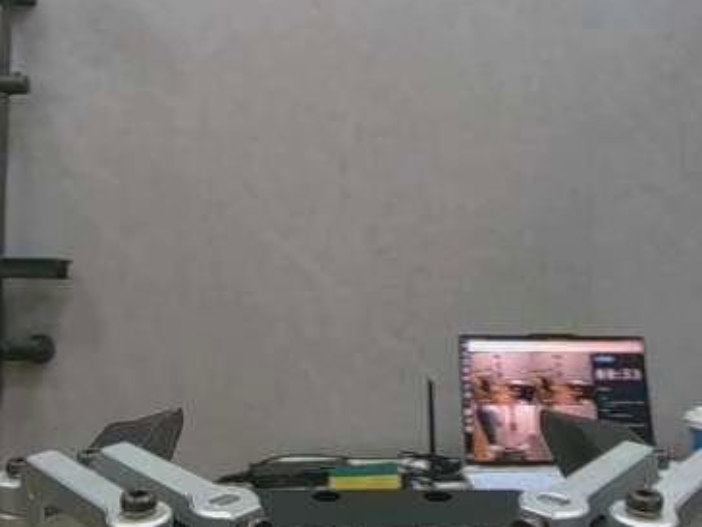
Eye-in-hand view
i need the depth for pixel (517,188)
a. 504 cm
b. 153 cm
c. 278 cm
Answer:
b.
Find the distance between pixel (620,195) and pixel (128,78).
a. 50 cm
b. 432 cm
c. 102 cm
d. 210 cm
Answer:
c.
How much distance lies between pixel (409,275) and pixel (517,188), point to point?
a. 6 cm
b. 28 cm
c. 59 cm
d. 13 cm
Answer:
b.
